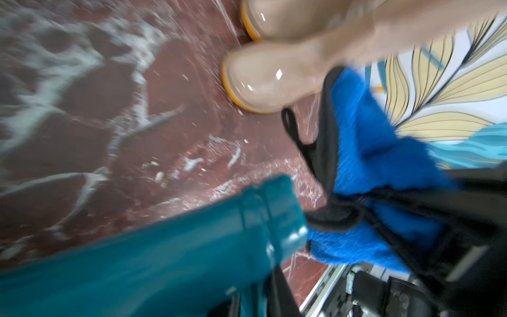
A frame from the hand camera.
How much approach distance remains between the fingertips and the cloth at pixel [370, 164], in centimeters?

About 3.5 centimeters

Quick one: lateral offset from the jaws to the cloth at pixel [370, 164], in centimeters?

7.4 centimeters right

